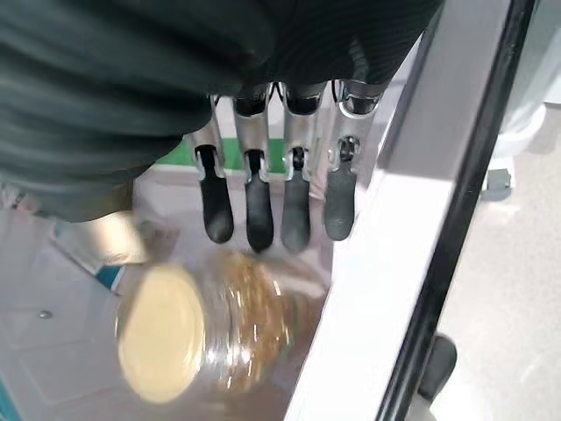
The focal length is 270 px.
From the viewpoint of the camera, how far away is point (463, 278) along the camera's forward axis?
0.582 meters

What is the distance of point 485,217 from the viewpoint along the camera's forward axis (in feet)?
1.889

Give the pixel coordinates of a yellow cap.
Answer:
(188,332)

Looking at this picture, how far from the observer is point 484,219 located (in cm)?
57.6
